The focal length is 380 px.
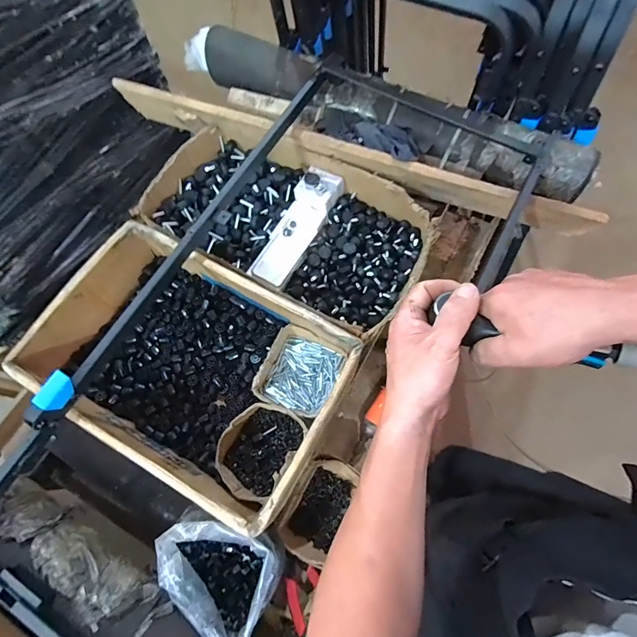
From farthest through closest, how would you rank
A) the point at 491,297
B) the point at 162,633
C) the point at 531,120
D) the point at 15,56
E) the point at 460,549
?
the point at 15,56, the point at 531,120, the point at 162,633, the point at 460,549, the point at 491,297

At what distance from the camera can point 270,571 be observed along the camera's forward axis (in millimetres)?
557

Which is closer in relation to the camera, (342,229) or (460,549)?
(460,549)

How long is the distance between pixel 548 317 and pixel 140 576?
0.648m

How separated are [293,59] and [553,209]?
0.634m

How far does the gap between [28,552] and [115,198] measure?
122.0 centimetres

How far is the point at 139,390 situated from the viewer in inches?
29.62

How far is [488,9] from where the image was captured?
0.617 meters

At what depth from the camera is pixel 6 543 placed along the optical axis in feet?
1.776

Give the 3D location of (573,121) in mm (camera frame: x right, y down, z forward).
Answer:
(528, -408, 780)

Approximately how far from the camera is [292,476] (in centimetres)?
56.6

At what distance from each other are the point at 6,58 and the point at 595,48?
4.328ft

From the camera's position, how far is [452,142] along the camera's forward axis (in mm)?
779

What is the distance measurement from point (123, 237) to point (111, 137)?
759mm

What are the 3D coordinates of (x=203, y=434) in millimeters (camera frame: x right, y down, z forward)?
(-225, 227, 737)

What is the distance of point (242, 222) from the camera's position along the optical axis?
859 mm

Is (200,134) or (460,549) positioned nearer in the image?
(460,549)

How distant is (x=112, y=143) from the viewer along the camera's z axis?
1.278m

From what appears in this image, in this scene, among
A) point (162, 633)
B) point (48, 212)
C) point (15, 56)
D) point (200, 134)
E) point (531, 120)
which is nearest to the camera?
point (162, 633)

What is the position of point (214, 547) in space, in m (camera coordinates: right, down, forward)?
(-0.169, 0.371, 0.611)

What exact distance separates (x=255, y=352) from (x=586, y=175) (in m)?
0.747

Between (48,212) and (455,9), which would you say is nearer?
(455,9)

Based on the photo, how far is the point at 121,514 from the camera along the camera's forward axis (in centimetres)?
76.8
